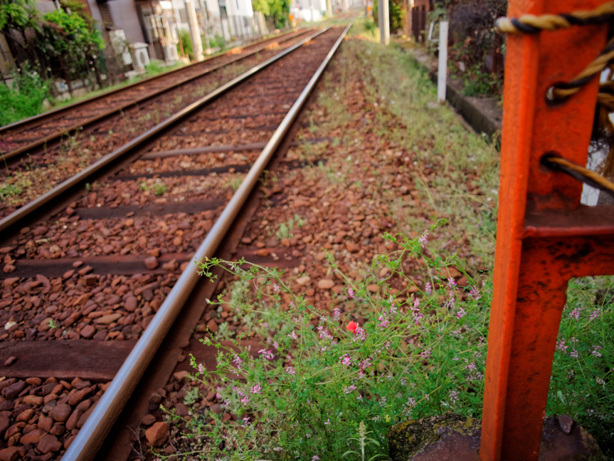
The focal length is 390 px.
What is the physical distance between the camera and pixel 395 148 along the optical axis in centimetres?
463

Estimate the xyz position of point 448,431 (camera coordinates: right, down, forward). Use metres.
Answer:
(0.49, 0.69, 1.35)

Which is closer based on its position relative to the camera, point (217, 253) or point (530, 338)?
point (530, 338)

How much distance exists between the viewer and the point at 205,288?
2660mm

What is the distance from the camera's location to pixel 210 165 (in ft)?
15.6

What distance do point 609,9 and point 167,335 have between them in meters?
2.30

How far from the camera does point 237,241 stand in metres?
3.11

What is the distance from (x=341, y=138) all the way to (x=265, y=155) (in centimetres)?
123

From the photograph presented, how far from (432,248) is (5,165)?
537 centimetres

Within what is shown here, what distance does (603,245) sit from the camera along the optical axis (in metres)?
0.82

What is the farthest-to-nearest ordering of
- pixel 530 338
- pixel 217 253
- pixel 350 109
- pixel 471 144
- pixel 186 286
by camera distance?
1. pixel 350 109
2. pixel 471 144
3. pixel 217 253
4. pixel 186 286
5. pixel 530 338

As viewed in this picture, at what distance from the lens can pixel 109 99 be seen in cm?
918

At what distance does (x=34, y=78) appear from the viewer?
1045cm

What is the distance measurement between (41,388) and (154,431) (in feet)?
2.45

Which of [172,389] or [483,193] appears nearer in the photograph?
[172,389]

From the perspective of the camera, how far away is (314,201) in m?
3.72

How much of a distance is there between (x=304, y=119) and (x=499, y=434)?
18.6 feet

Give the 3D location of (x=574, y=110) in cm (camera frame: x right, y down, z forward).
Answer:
(51, -23, 74)

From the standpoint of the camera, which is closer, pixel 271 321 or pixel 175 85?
pixel 271 321

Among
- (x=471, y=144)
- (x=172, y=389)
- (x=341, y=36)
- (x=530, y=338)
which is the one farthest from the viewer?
(x=341, y=36)

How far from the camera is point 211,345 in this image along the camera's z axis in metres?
2.31

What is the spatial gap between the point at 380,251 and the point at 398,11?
21123 mm

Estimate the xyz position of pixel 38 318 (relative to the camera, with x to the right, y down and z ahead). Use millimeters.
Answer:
(-1737, 565, 2582)
